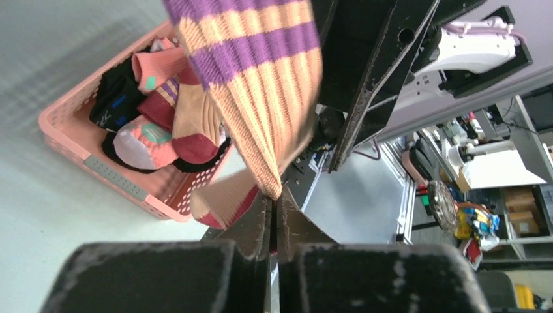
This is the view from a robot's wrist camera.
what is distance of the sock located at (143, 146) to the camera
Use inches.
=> 15.3
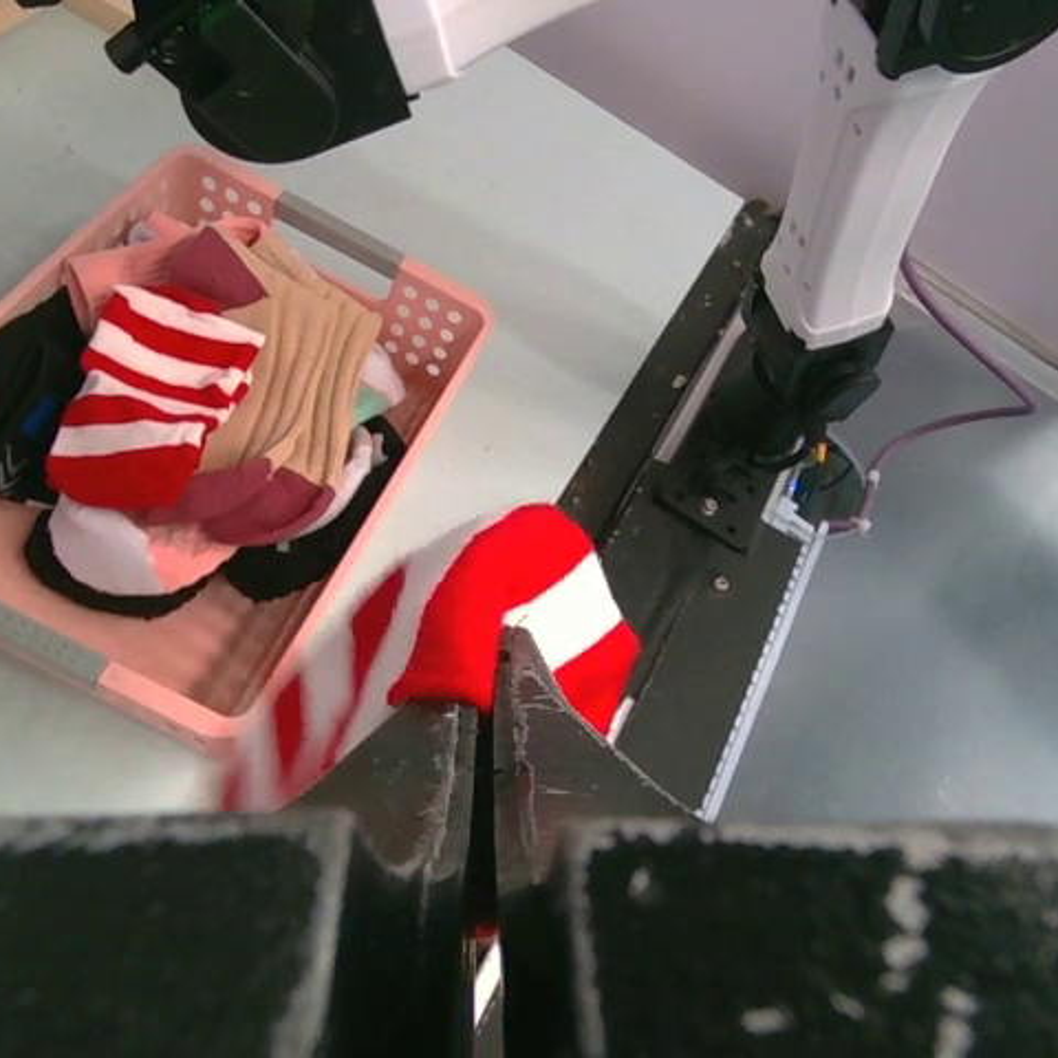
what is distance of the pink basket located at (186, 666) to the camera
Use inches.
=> 18.7
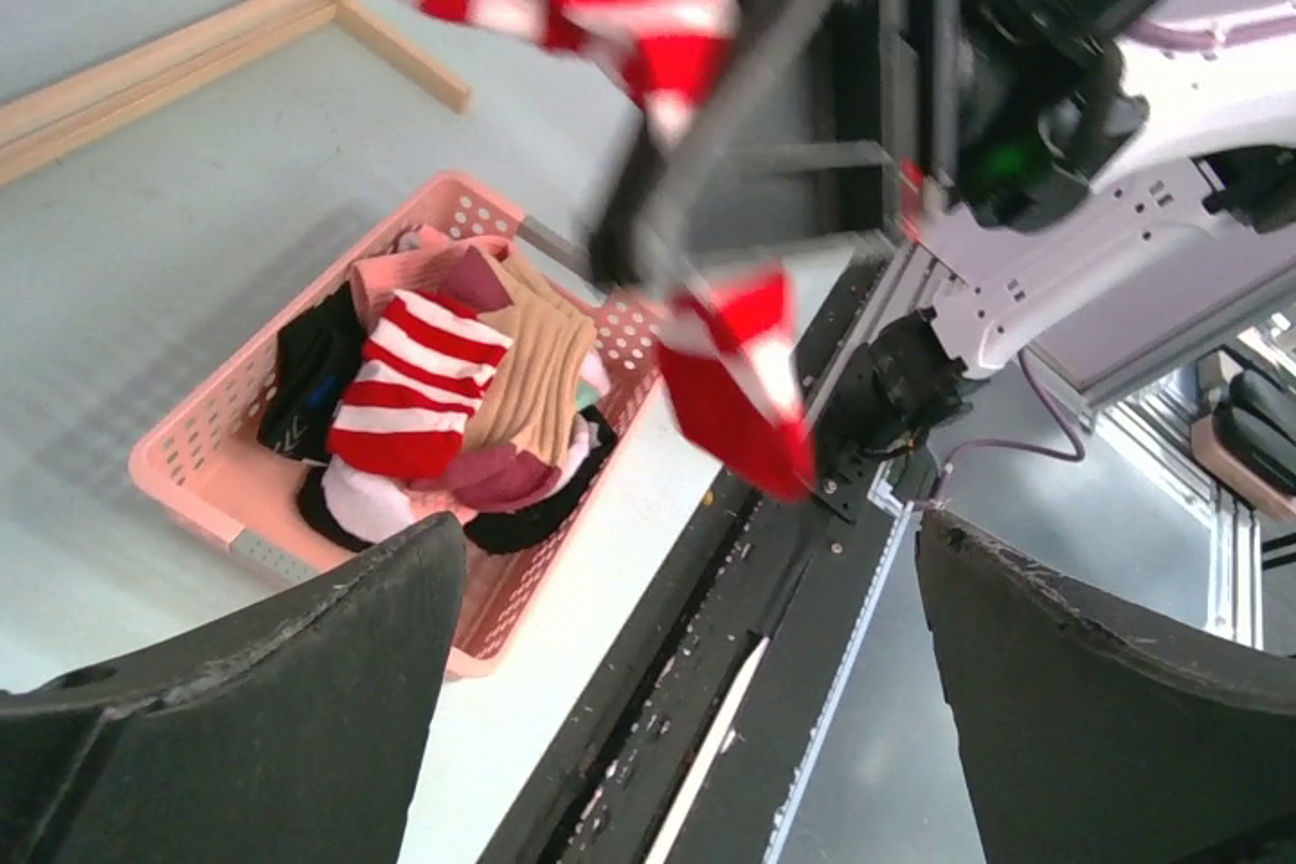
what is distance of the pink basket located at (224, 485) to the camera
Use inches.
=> 17.8
